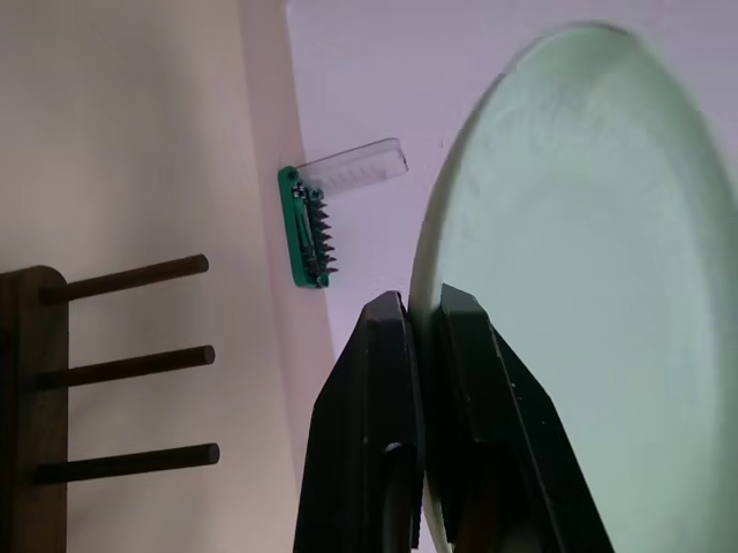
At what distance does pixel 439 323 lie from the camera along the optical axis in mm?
79

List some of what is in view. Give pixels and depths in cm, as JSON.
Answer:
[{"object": "green bit holder", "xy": [307, 229], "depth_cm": 60.0}]

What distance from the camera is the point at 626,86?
15.6 cm

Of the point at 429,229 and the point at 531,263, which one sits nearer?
the point at 429,229

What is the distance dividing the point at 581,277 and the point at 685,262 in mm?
72

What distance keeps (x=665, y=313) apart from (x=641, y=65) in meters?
0.097

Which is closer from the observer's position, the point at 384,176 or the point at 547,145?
the point at 547,145

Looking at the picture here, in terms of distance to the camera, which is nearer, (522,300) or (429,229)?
(429,229)

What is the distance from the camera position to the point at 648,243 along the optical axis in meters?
0.179

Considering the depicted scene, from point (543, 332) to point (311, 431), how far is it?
0.320 feet

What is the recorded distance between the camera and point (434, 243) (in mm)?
86

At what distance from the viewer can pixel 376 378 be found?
0.221 feet

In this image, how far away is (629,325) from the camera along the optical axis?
0.561 feet

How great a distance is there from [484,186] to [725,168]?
0.130 meters

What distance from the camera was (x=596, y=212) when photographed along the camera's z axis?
161 mm

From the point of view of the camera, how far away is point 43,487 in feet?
0.631

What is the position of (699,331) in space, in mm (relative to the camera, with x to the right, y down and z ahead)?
(144, 24, 193)

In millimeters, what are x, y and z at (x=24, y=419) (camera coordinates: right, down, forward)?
(-143, 61, 191)
